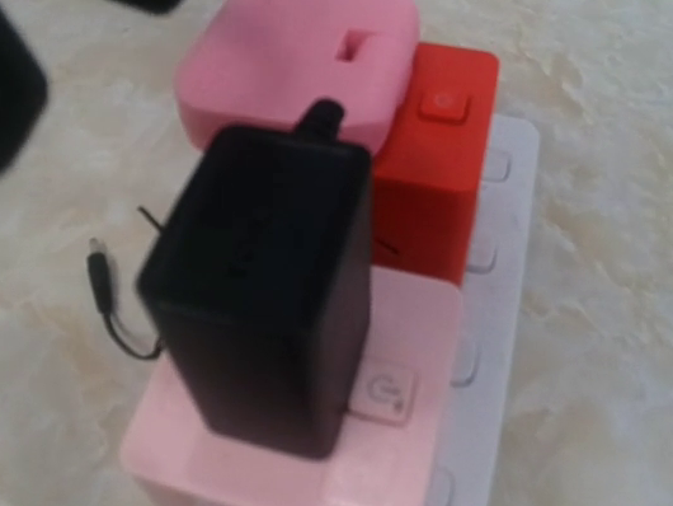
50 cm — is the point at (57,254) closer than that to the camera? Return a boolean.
True

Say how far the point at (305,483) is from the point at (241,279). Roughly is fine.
Between the point at (305,483) and the point at (241,279), the distance is 0.05 m.

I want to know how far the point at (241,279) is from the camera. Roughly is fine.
The distance between the lens and the point at (241,279) is 0.08 m.

